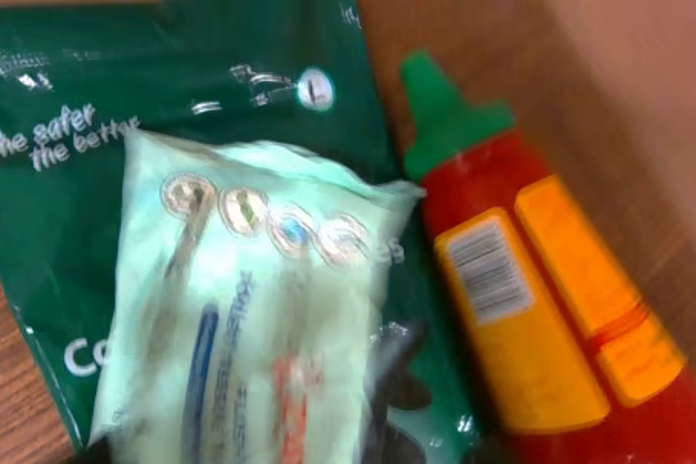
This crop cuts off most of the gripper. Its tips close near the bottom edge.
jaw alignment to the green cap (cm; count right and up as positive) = 5.9, 4.6
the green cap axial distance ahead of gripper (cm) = 11.6
